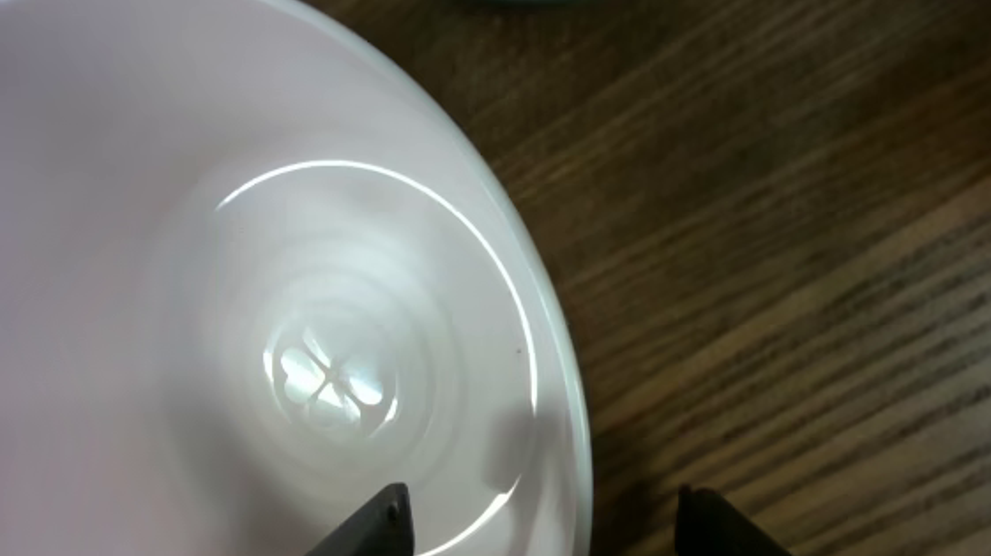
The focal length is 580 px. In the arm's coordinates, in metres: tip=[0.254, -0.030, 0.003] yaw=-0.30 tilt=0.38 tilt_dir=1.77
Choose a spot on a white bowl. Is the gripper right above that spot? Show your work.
White bowl: pixel (285, 336)
Where the gripper would land: (567, 491)
Error right in the image ≈ -0.058 m
Error up in the image ≈ 0.026 m
Image right, in the arm's axes = (cos(yaw), sin(yaw)) = (cos(-0.30), sin(-0.30)) = (0.955, -0.296)
Image up, in the arm's axes = (-sin(yaw), cos(yaw)) = (0.296, 0.955)
Move = error right · image right + error up · image up = -0.058 · (0.955, -0.296) + 0.026 · (0.296, 0.955) = (-0.048, 0.042) m
Goal = tip + move = (0.254, -0.030) + (-0.048, 0.042) = (0.206, 0.012) m
Distance to move = √((-0.048)² + 0.042²) = 0.064 m
Lined up (within 0.02 m)? 0.064 ≥ 0.02, so no
